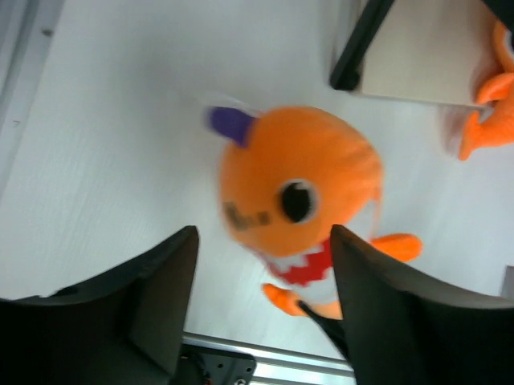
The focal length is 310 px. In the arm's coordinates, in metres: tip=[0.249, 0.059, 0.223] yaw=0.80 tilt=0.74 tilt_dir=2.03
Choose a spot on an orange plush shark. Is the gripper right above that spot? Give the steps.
Orange plush shark: pixel (495, 132)
Going straight down, the gripper lands at: (210, 177)
Error right in the picture ≈ 0.349 m
Error up in the picture ≈ 0.047 m
Picture right, in the arm's axes = (cos(yaw), sin(yaw)) = (cos(0.80), sin(0.80)) = (0.697, 0.717)
Picture up, in the arm's axes = (-sin(yaw), cos(yaw)) = (-0.717, 0.697)
Move = error right × picture right + error up × picture up = 0.349 × (0.697, 0.717) + 0.047 × (-0.717, 0.697) = (0.210, 0.283) m
New position = tip + move = (0.249, 0.059) + (0.210, 0.283) = (0.459, 0.342) m
Distance to move = √(0.210² + 0.283²) = 0.352 m
Lined up (within 0.02 m)? 0.352 ≥ 0.02, so no
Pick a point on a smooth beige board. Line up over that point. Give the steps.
Smooth beige board: pixel (430, 54)
Going straight down, the gripper lands at: (210, 177)
Error right in the picture ≈ 0.260 m
Error up in the picture ≈ 0.138 m
Picture right, in the arm's axes = (cos(yaw), sin(yaw)) = (cos(0.80), sin(0.80)) = (0.697, 0.717)
Picture up, in the arm's axes = (-sin(yaw), cos(yaw)) = (-0.717, 0.697)
Move = error right × picture right + error up × picture up = 0.260 × (0.697, 0.717) + 0.138 × (-0.717, 0.697) = (0.082, 0.283) m
New position = tip + move = (0.249, 0.059) + (0.082, 0.283) = (0.331, 0.342) m
Distance to move = √(0.082² + 0.283²) = 0.295 m
Already lined up (within 0.02 m)? 0.295 ≥ 0.02, so no
